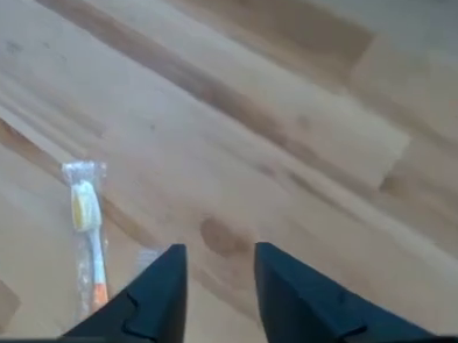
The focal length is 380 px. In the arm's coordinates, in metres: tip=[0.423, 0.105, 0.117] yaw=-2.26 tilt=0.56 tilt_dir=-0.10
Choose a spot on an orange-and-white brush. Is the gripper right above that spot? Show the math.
Orange-and-white brush: pixel (87, 231)
Spot straight below the gripper: (275, 242)
Error right in the image ~ -0.124 m
Error up in the image ~ 0.006 m
Image right, in the arm's axes = (cos(yaw), sin(yaw)) = (cos(-2.26), sin(-2.26)) = (-0.636, -0.772)
Image up, in the arm's axes = (-sin(yaw), cos(yaw)) = (0.772, -0.636)
Move = error right * image right + error up * image up = -0.124 * (-0.636, -0.772) + 0.006 * (0.772, -0.636) = (0.083, 0.092) m
New position = tip + move = (0.423, 0.105) + (0.083, 0.092) = (0.506, 0.197) m
Distance to move = sqrt(0.083**2 + 0.092**2) = 0.124 m
Lined up (within 0.02 m)? 0.124 >= 0.02, so no
